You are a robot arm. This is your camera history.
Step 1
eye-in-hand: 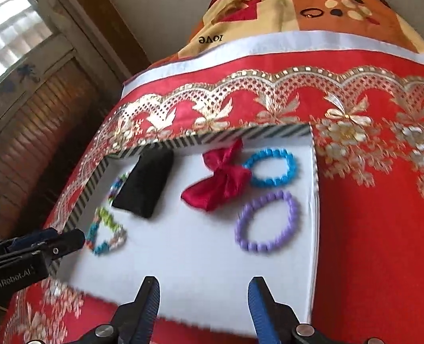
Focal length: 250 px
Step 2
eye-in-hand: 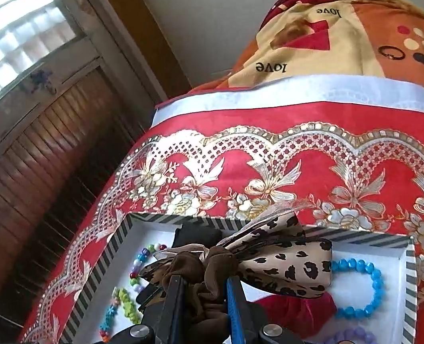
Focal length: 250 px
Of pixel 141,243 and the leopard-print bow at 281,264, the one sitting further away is pixel 141,243.
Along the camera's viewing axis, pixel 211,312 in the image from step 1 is 196 mm out.
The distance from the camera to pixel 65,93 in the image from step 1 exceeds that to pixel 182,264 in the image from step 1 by 356 mm.
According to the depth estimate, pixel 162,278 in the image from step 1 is 238 mm from the camera.
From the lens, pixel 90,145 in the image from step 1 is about 535 mm away.
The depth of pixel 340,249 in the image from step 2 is 201 mm.
